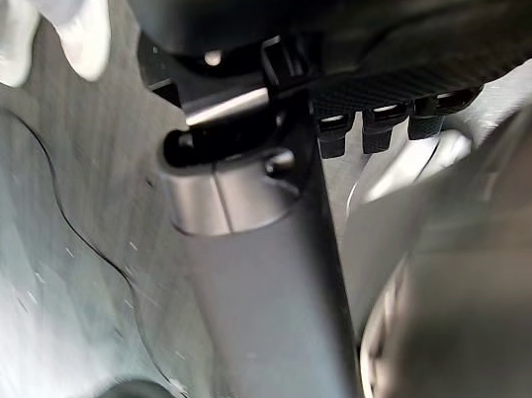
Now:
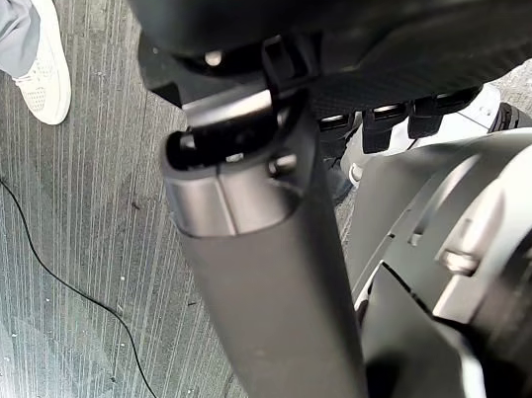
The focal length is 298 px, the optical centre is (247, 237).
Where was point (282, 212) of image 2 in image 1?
moved
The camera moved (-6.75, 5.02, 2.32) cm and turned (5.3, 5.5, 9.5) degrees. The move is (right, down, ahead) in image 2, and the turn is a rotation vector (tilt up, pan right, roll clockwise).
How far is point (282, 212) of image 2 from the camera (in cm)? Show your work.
In image 1: it moved, so can't triangulate
Depth by eye ≈ 5.0 cm
